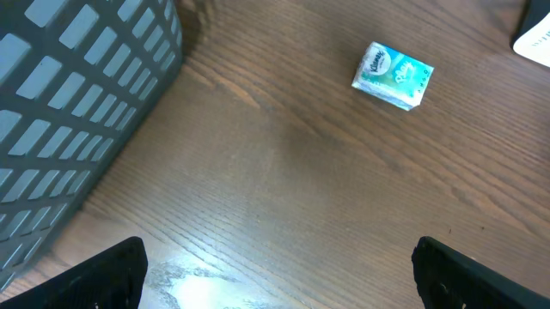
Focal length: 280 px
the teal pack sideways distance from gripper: Right: 127 mm.
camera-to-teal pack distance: 306 mm.
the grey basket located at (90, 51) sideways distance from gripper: Left: 119 mm.
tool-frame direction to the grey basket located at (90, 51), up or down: Up.
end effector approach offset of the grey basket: 117 mm.
